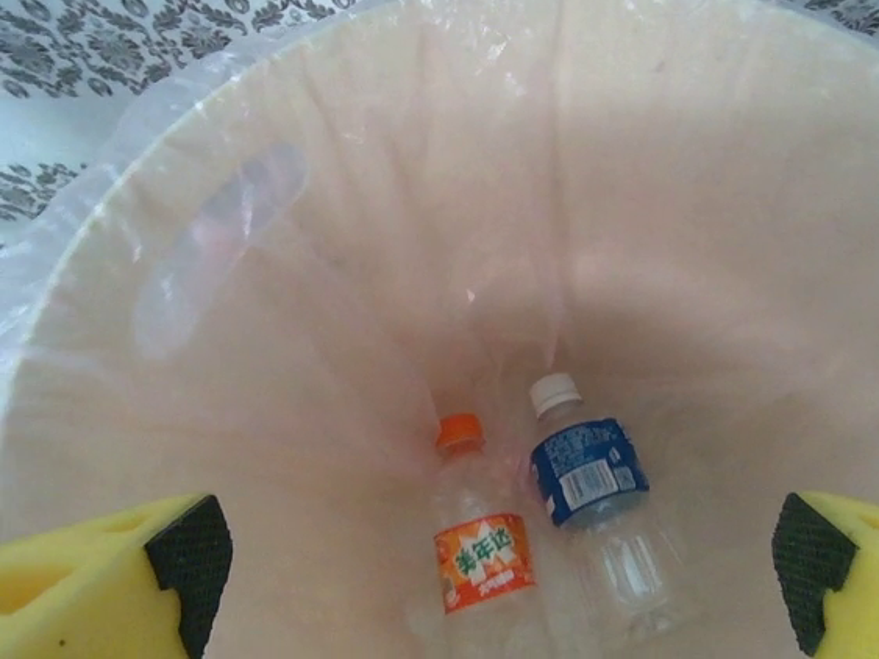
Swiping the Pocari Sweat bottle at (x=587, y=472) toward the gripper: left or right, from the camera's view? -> left
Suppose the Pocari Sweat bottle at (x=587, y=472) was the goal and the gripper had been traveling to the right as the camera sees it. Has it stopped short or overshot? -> stopped short
